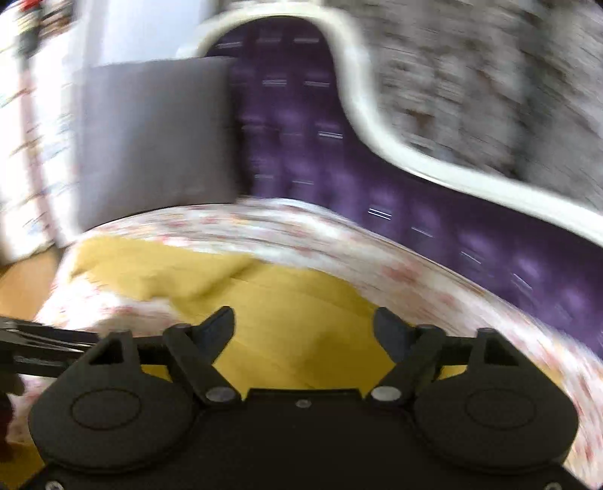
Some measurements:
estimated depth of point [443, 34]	355 millimetres
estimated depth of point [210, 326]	105 millimetres
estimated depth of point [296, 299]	318 millimetres
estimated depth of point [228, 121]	545 millimetres
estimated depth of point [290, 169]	607 millimetres
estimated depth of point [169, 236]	411 millimetres
